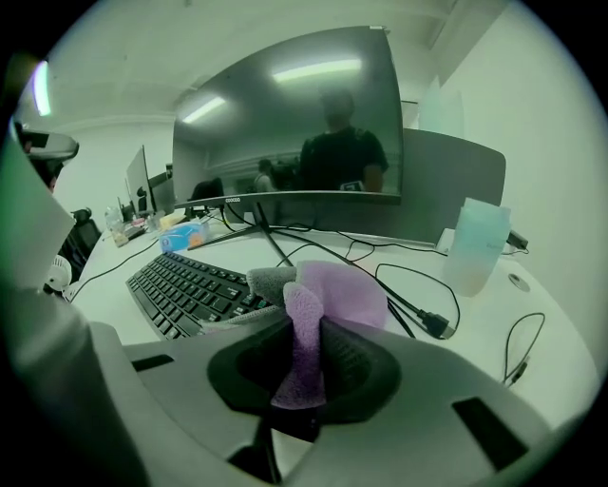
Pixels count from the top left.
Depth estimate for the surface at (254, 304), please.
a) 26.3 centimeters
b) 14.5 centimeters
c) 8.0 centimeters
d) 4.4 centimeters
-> b
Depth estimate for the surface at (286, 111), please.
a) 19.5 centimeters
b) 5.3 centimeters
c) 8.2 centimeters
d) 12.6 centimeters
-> a
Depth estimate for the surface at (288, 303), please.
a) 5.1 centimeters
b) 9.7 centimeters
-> b
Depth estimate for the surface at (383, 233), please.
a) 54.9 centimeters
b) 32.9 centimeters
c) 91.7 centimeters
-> b
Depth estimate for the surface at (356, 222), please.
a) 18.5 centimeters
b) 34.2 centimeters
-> b
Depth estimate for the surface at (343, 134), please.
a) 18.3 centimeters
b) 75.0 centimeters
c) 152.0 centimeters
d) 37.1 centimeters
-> a
